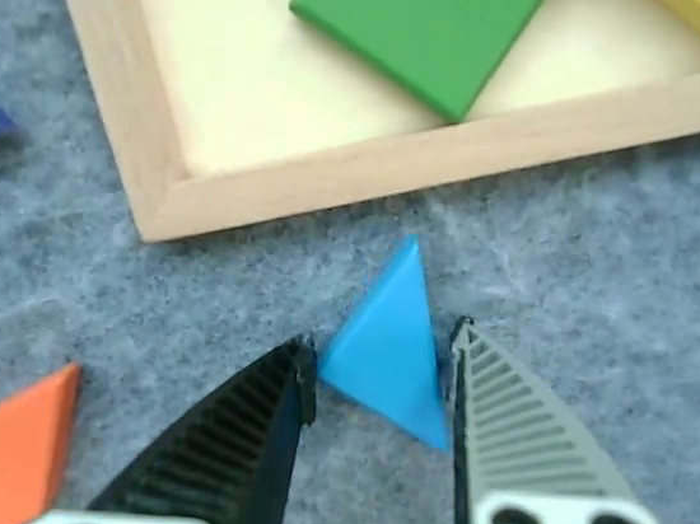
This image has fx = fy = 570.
What distance is the wooden tray @ (449, 150) from the camera at? Report lengths in inches. Roughly is fine. 4 in.
Which is closest to the camera between the surface at (509, 379) and the surface at (672, 464)? The surface at (509, 379).
The light blue triangle @ (388, 360) — depth? Report lengths in inches. Roughly is fine. 5 in.
Calculate the distance from the light blue triangle @ (388, 360) to the surface at (509, 379). Report lengths in inches. Roughly is fine. 1 in.
What distance is the surface at (178, 322) from the camera at? Report lengths in inches. Roughly is fine. 5 in.
Now find how far the surface at (672, 464) is from the wooden tray @ (449, 150). Report lengths in inches. Roughly is fine. 4 in.
So how far away from us is the surface at (530, 46) in this picture? Report lengths in inches. Roughly is fine. 4 in.
